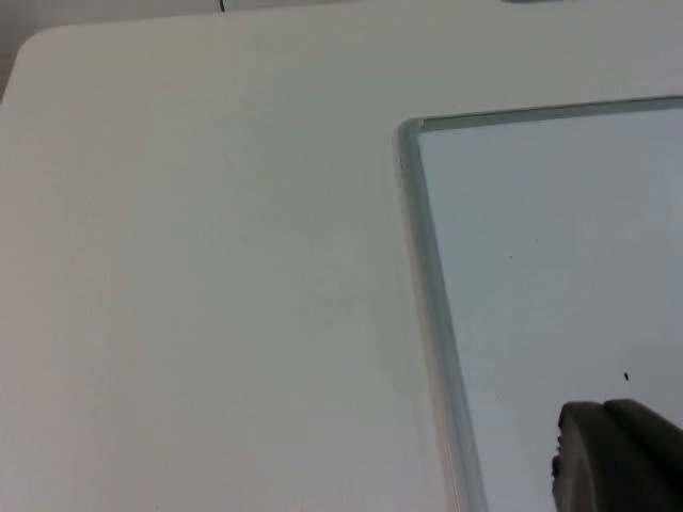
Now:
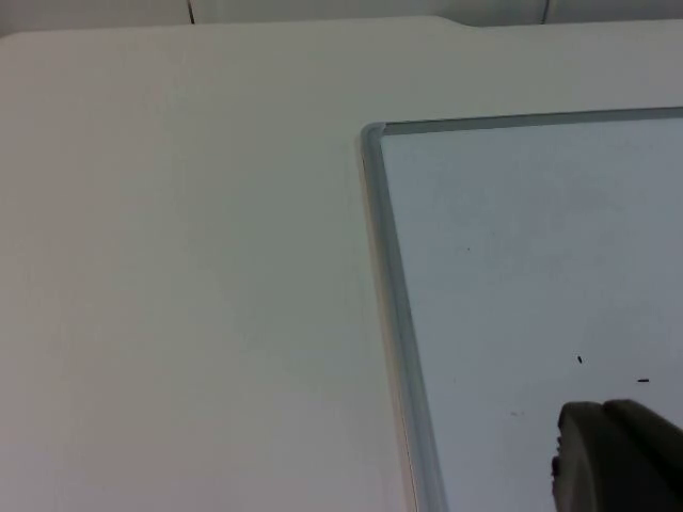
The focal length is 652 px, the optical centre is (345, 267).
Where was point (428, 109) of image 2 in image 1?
[467, 100]
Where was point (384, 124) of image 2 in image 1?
[422, 119]
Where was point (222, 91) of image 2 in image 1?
[255, 87]
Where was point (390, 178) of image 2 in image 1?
[428, 179]
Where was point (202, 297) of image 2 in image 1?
[242, 311]
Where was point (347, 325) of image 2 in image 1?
[387, 340]
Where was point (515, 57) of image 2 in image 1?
[559, 38]
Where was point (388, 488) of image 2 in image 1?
[432, 511]
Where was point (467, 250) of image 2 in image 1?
[510, 256]
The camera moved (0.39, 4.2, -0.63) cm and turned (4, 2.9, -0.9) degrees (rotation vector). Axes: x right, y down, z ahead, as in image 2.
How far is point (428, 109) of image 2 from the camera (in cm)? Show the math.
In image 1: (467, 100)
Lens distortion: small
Without the rotation = (467, 100) rotated by (-4, -2.9, 0.9) degrees = (434, 151)
Parallax in y = 151 - 109 = 42 px
Pixels from centre = 151 - 267 = -116 px
Depth = (focal length * move down - pixels from centre * move ahead) / parallax = (652 * 4.2 - (-116) * (-0.63)) / 42 = (2738.4 - 73.08) / 42 = 2665.32 / 42 = 63.5 cm
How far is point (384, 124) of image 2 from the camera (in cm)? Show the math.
In image 1: (422, 119)
Lens distortion: small
Without the rotation = (422, 119) rotated by (-4, -2.9, 0.9) degrees = (390, 168)
Parallax in y = 168 - 124 = 44 px
Pixels from centre = 168 - 267 = -99 px
Depth = (focal length * move down - pixels from centre * move ahead) / parallax = (652 * 4.2 - (-99) * (-0.63)) / 44 = (2738.4 - 62.37) / 44 = 2676.03 / 44 = 60.8 cm
